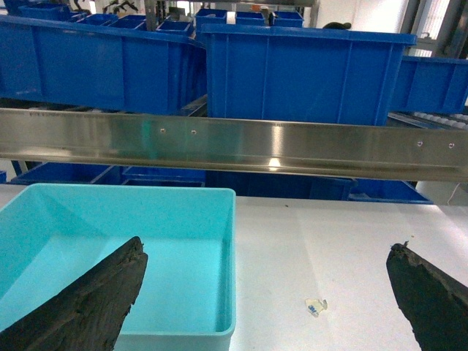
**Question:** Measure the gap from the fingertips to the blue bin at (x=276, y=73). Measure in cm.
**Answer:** 44.4

